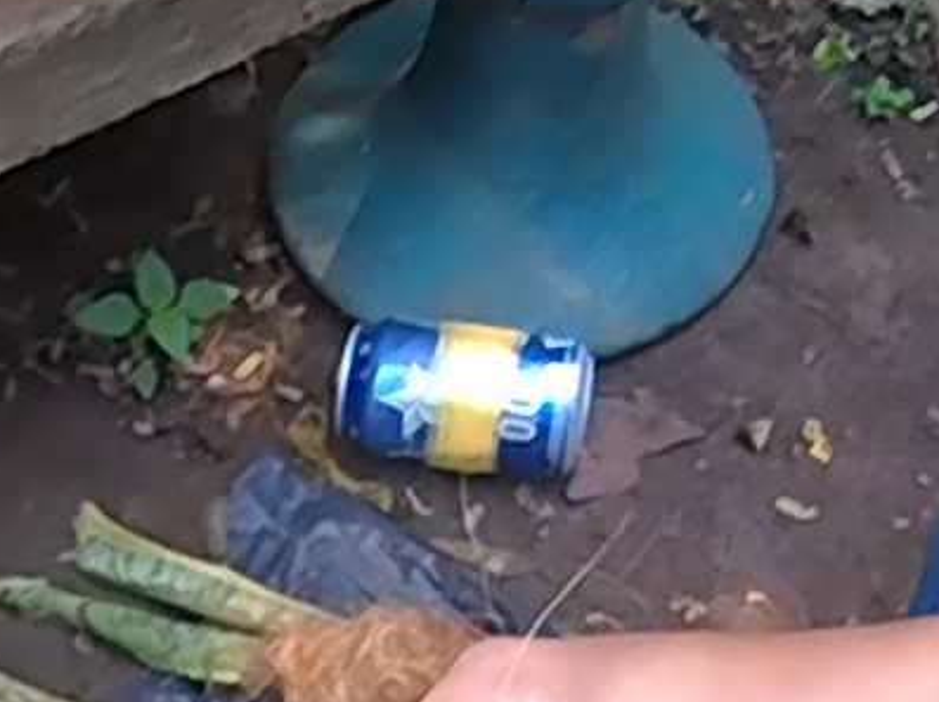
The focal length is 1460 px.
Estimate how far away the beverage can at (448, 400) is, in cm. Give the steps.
Edges: (334, 379), (590, 414)
Actual size ≈ 12.2 cm
Size in the image = √((590 - 334)² + (414 - 379)²) = 258 px
Depth = focal length · actual size / size in the image = 1460 · 12.2 / 258 = 69.0 cm
